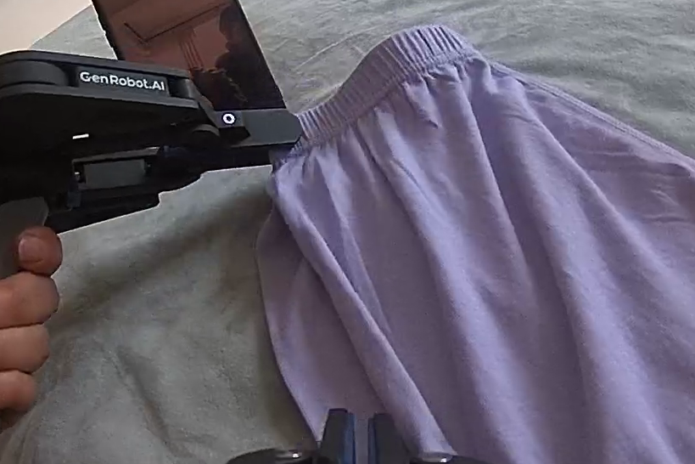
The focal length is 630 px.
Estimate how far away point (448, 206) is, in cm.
22.4
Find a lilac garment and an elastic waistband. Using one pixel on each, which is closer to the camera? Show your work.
Lilac garment: pixel (485, 262), depth ≈ 20.3 cm
Elastic waistband: pixel (415, 50), depth ≈ 27.0 cm
Compare the depths: 20.3 < 27.0
Closer: lilac garment
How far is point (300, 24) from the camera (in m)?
0.44
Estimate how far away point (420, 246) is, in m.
0.22
